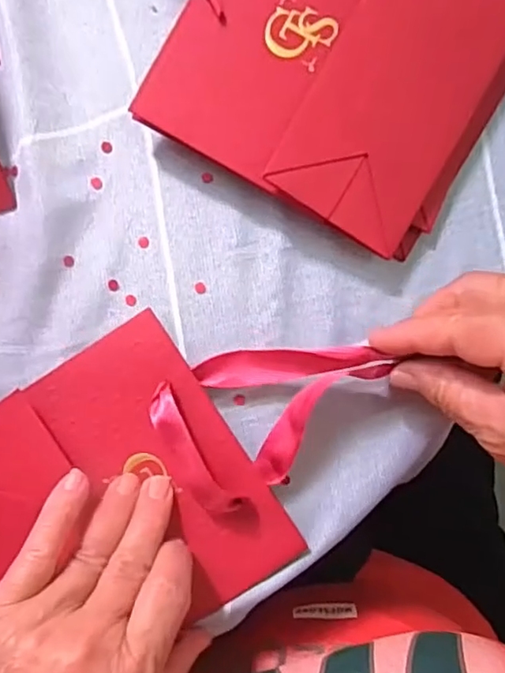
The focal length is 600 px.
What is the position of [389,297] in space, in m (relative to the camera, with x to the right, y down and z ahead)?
(0.067, -0.018, 0.296)

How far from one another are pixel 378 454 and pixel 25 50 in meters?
0.258

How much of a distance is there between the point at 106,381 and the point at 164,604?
0.357 ft

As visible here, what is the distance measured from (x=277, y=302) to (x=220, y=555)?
12.6 centimetres

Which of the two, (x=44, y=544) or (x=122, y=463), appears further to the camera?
(x=122, y=463)

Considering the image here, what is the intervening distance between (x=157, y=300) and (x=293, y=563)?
145 mm

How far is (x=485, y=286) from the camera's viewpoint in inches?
9.49

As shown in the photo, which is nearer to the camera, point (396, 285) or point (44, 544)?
point (44, 544)

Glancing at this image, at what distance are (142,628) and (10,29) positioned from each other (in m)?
0.283

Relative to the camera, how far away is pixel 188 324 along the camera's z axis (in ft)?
0.968

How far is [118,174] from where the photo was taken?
308 millimetres

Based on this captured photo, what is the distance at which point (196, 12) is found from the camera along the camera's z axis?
294 mm

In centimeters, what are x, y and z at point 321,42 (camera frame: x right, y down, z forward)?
(3.2, -13.2, 29.4)

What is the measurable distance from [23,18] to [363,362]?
0.233m

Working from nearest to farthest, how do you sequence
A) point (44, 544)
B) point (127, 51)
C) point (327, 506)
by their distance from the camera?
point (44, 544) → point (327, 506) → point (127, 51)

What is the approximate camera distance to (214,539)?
27.4 centimetres

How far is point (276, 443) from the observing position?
0.279 m

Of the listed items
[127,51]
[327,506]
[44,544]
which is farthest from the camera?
[127,51]

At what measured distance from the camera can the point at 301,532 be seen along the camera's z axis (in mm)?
279

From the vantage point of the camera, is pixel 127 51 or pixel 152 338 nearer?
pixel 152 338

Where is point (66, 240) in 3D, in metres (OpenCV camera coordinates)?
(-0.091, -0.045, 0.300)

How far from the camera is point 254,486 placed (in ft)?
0.903

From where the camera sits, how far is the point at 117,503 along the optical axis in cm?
26.3
